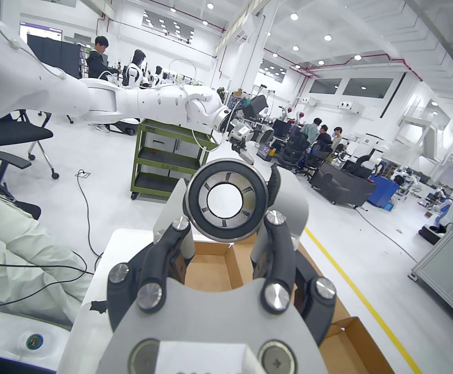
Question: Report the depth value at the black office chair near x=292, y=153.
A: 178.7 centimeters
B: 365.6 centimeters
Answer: B

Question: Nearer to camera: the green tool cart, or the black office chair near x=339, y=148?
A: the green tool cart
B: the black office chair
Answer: A

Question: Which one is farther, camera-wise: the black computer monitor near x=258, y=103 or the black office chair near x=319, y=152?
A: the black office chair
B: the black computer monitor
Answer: A

